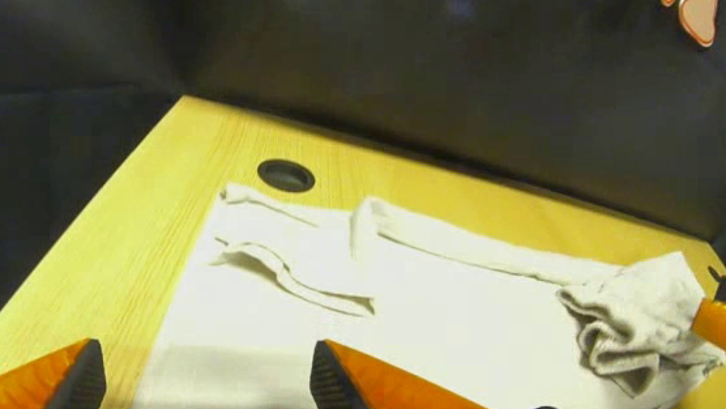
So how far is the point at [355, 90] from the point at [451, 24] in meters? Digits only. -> 0.135
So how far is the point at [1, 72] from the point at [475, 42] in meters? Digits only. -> 0.501
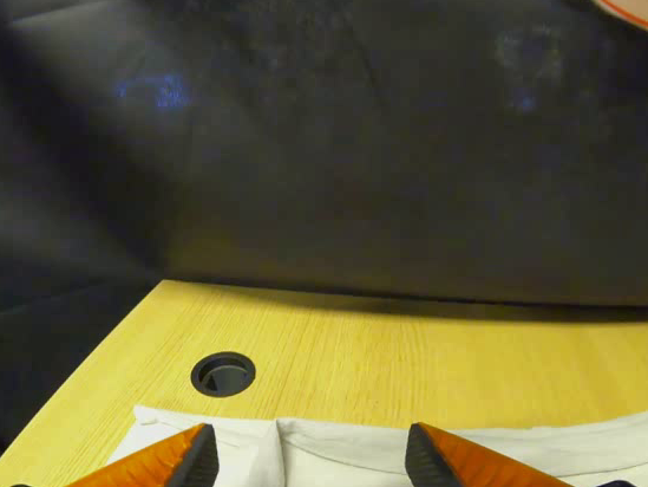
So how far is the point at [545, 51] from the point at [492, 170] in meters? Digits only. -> 0.112
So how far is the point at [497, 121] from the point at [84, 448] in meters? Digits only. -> 0.445
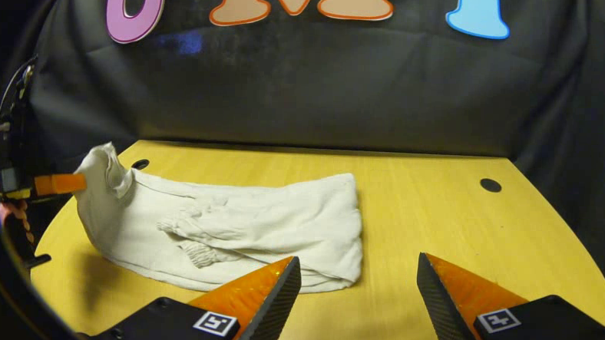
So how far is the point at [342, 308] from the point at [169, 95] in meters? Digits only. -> 0.664
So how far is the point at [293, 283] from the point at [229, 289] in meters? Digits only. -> 0.041
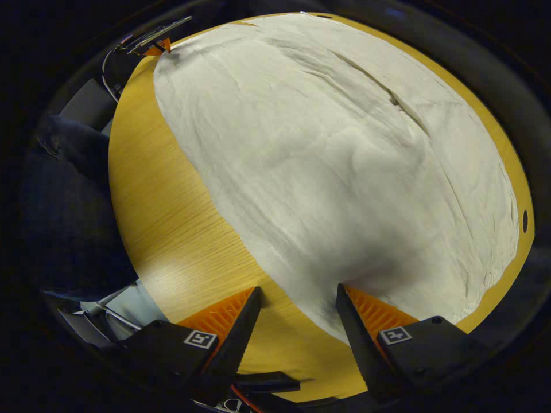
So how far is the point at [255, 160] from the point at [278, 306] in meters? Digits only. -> 0.134
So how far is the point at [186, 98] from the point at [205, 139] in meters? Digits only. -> 0.078
